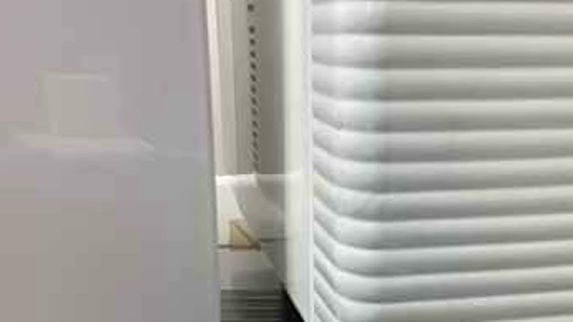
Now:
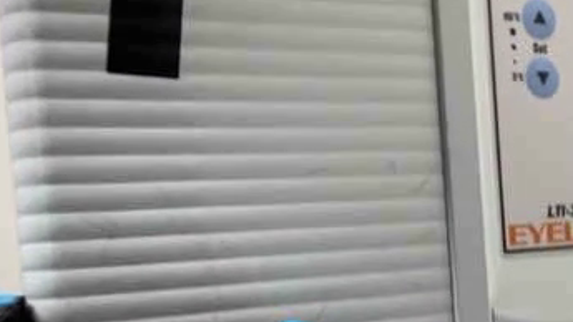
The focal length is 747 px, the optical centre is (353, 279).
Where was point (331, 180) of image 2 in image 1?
out of view
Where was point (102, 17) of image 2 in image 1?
out of view
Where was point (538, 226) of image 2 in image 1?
out of view
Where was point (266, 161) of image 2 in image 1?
out of view
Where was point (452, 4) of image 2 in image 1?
out of view
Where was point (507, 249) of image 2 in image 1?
out of view
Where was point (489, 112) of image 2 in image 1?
out of view
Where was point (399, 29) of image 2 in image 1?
out of view
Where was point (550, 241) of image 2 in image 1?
out of view
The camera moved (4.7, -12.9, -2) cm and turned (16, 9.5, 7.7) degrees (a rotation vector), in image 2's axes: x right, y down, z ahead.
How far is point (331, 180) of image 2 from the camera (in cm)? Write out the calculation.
In image 1: out of view, so can't triangulate
Depth ≈ 20.4 cm
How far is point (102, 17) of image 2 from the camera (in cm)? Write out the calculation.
In image 1: out of view, so can't triangulate
Depth ≈ 18.2 cm
